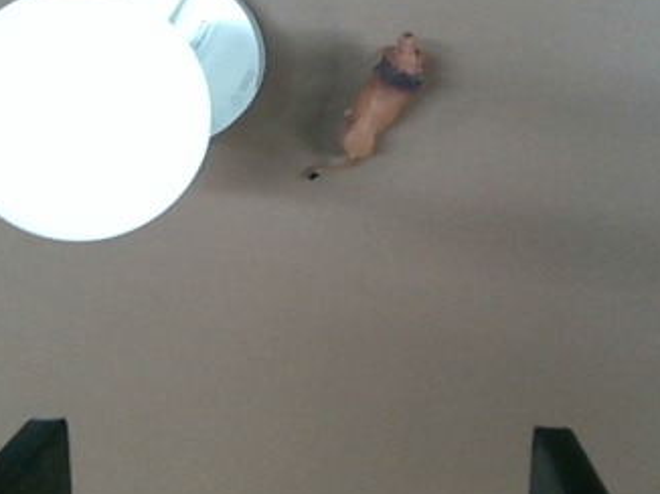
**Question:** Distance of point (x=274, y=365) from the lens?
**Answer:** around 636 millimetres

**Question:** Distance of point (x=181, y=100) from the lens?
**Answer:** around 363 millimetres

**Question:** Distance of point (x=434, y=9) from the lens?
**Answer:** around 551 millimetres

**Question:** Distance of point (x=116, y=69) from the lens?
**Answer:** around 357 millimetres

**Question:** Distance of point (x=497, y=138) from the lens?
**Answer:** around 578 millimetres

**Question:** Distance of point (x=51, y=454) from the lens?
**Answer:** around 148 millimetres

